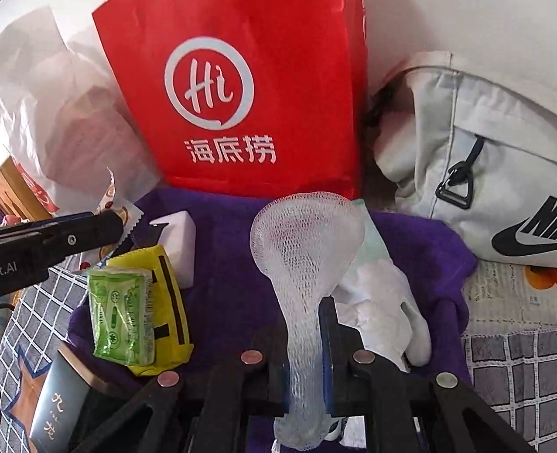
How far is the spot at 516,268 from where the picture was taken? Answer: 19.3cm
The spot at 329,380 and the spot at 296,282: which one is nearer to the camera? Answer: the spot at 329,380
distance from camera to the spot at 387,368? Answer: 6.6cm
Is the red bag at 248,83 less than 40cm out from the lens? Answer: yep
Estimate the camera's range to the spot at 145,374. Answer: 17.5cm
